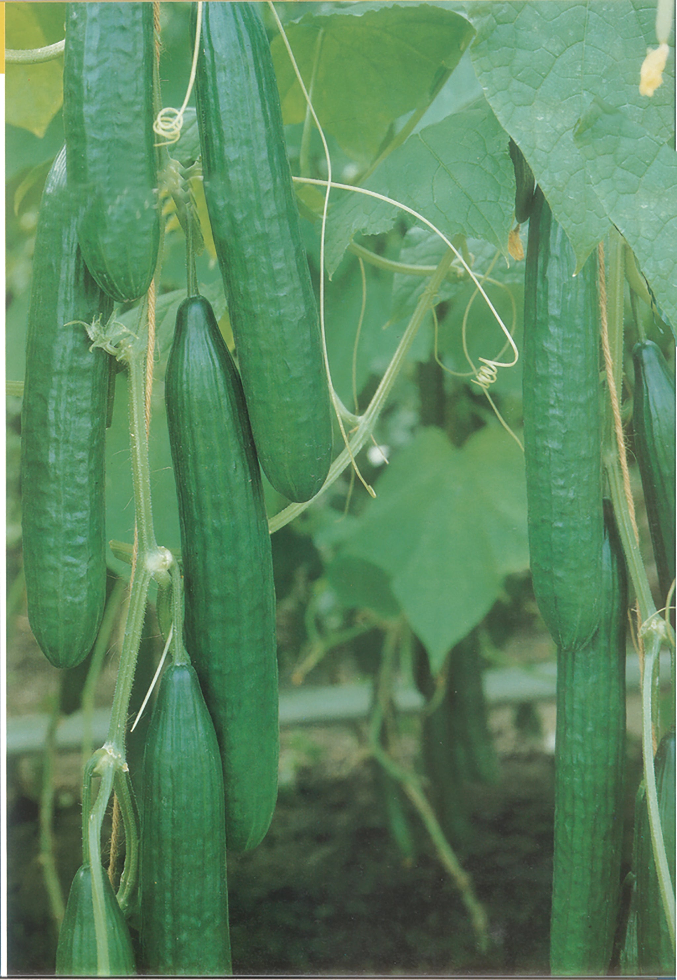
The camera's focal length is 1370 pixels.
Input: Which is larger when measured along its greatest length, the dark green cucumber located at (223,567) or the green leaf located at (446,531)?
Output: The dark green cucumber
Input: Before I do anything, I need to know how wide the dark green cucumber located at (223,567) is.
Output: Around 5.2 centimeters
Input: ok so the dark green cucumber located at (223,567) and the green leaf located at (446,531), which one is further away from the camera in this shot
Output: The green leaf
